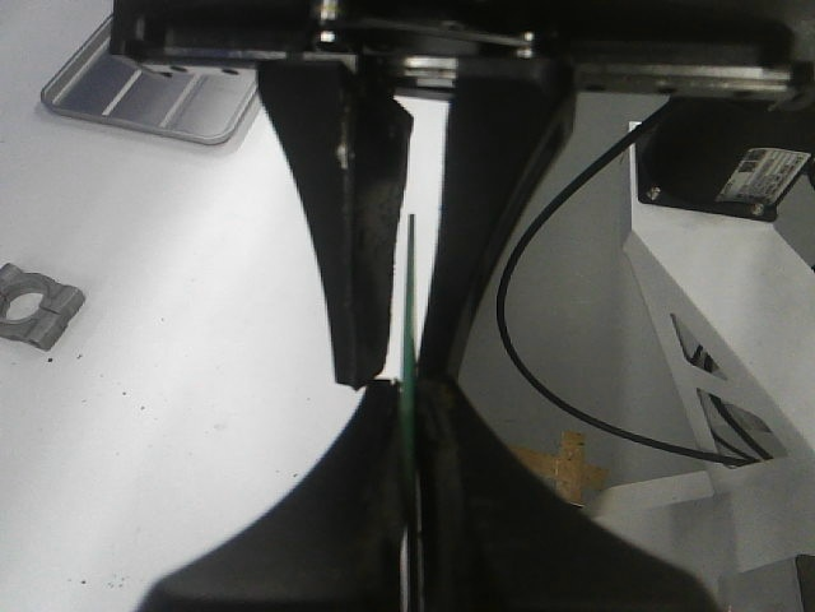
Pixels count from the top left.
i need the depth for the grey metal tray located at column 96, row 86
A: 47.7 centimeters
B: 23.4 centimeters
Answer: A
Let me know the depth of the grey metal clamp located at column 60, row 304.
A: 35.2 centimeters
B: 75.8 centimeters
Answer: A
